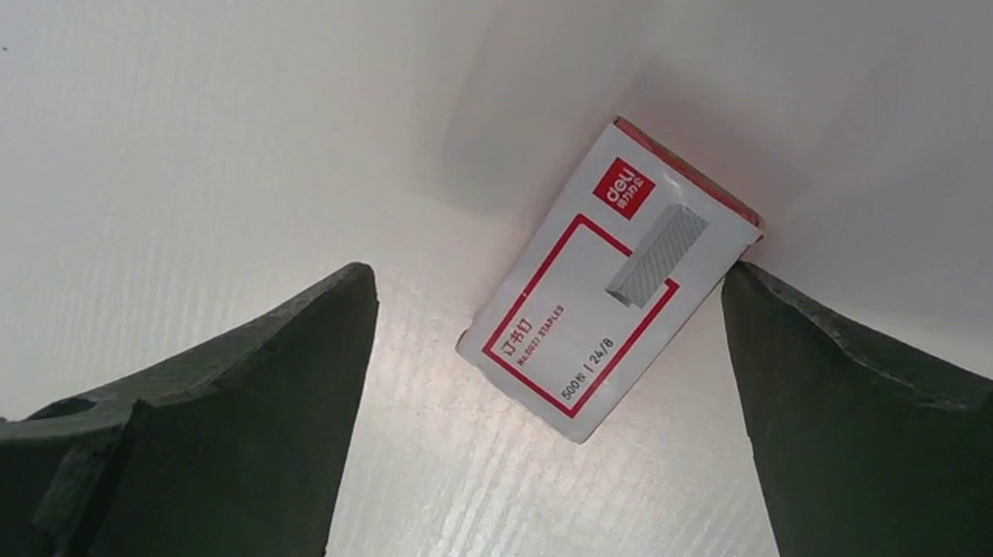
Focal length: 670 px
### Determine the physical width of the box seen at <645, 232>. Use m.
0.038 m.

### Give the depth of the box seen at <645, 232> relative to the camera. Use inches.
5.7 in.

